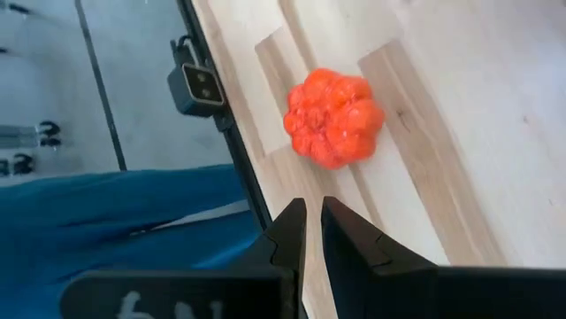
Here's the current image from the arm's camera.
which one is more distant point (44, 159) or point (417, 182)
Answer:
point (44, 159)
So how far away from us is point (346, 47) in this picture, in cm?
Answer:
25.3 cm
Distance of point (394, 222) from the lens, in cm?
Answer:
23.7 cm
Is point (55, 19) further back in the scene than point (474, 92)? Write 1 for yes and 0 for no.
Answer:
1
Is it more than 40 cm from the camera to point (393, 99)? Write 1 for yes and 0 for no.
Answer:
0
